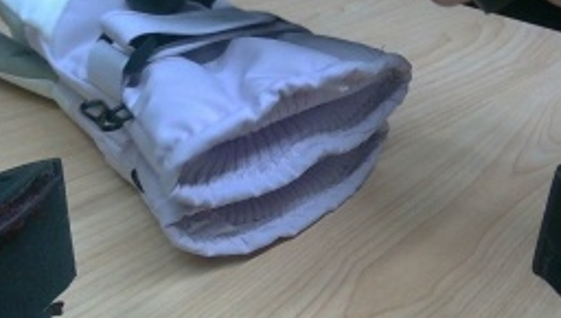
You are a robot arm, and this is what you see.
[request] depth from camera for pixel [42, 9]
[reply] It's roughly 8.1 inches from the lens.
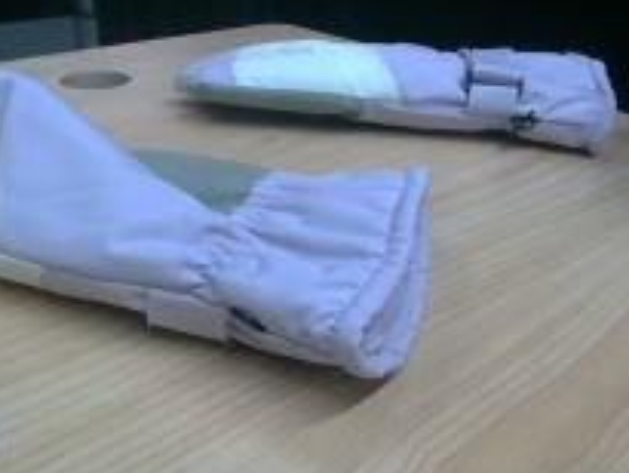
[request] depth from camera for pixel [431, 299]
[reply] It's roughly 9.7 inches from the lens.
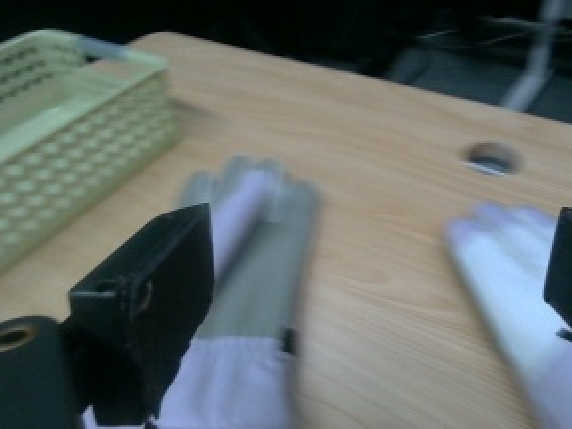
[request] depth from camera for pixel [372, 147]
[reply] It's roughly 16.2 inches from the lens.
